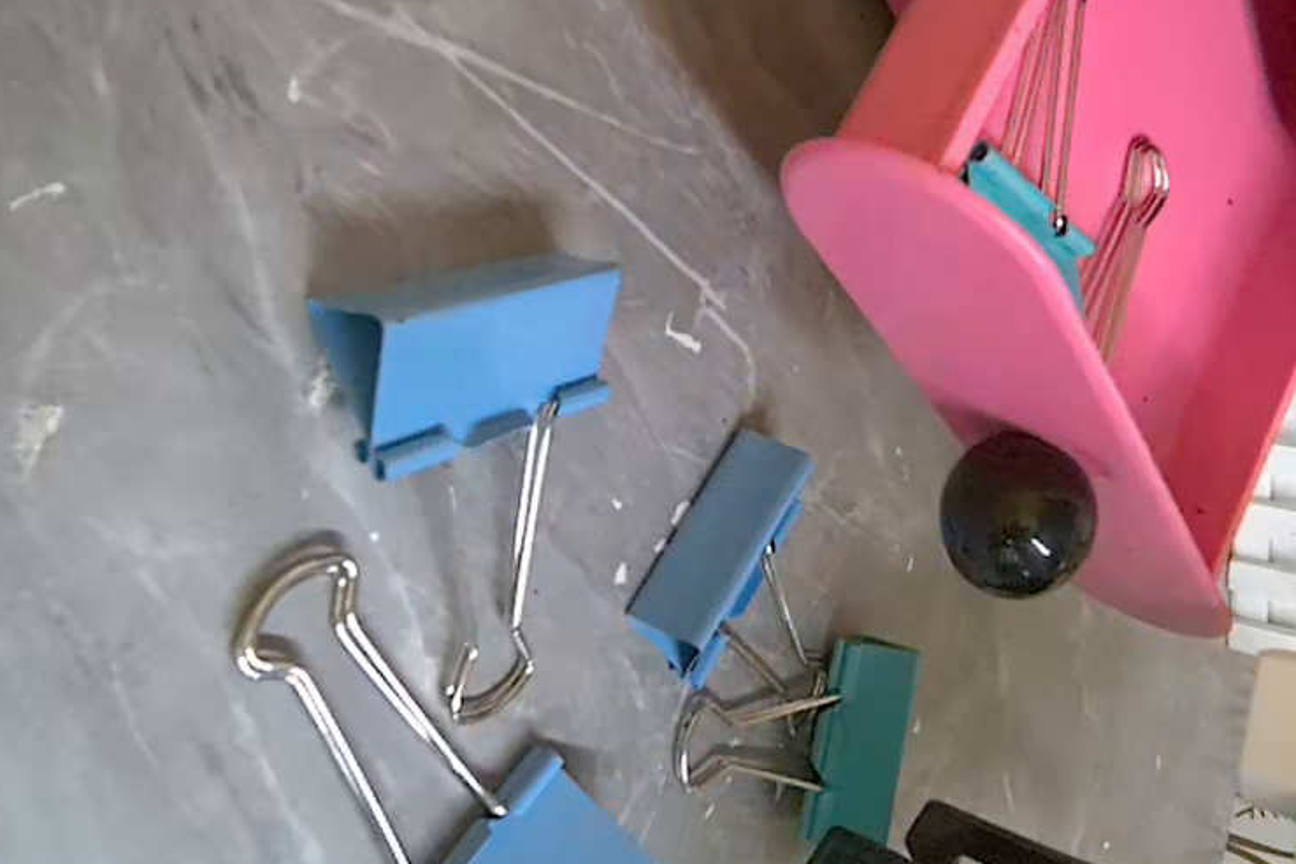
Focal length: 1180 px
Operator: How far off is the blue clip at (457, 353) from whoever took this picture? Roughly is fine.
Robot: about 0.19 m
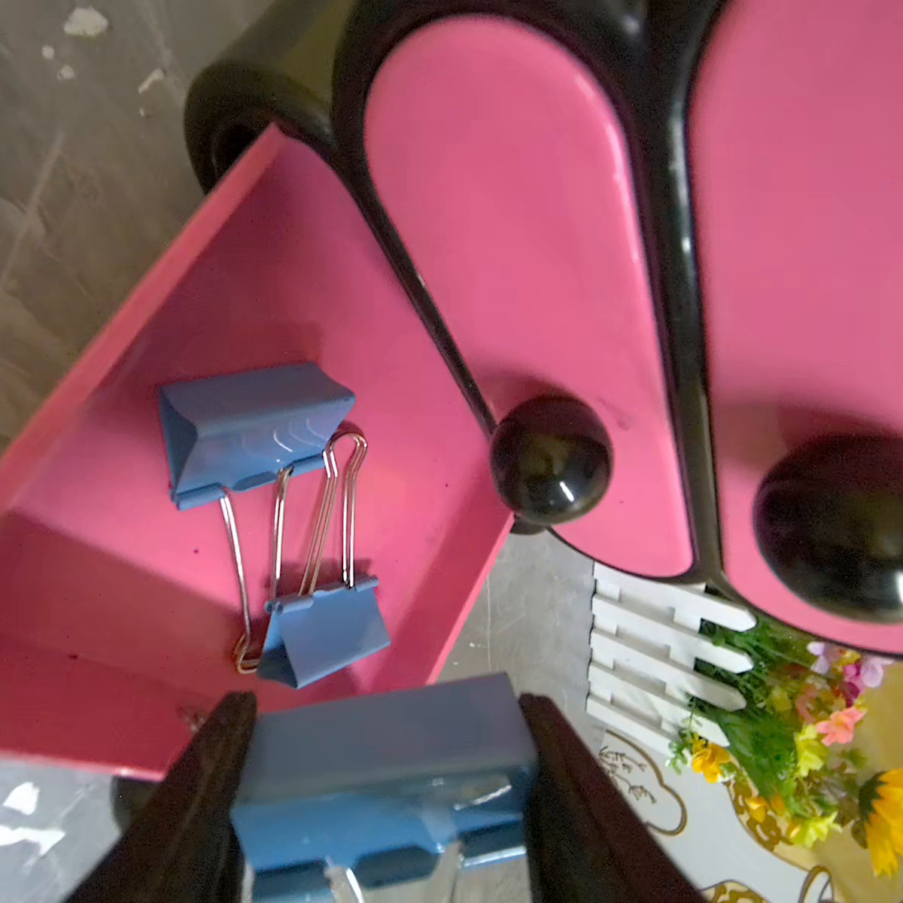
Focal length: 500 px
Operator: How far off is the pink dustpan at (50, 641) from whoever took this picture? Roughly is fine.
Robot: about 0.13 m
